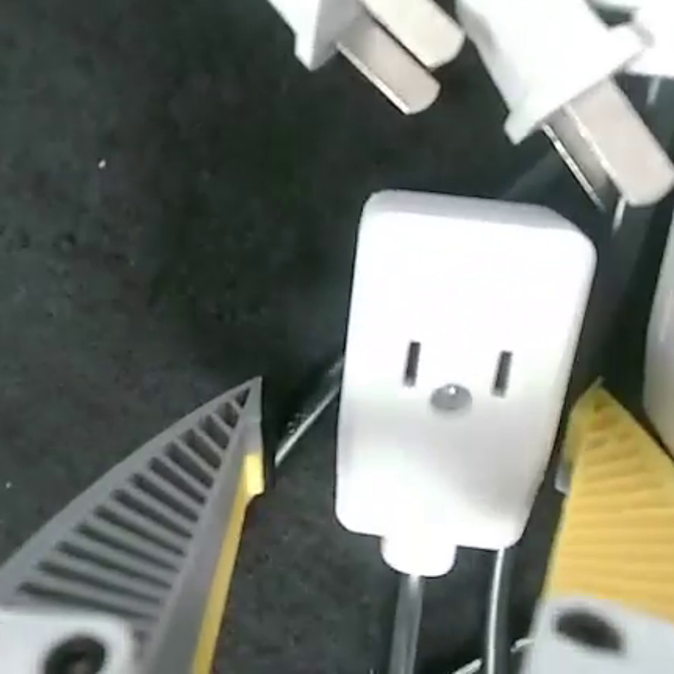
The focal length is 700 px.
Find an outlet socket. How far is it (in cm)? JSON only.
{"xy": [463, 315], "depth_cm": 10.9}
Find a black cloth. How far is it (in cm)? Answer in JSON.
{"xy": [10, 158], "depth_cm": 14.8}
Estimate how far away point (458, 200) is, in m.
0.112
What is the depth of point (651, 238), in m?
0.126
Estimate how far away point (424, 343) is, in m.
0.112
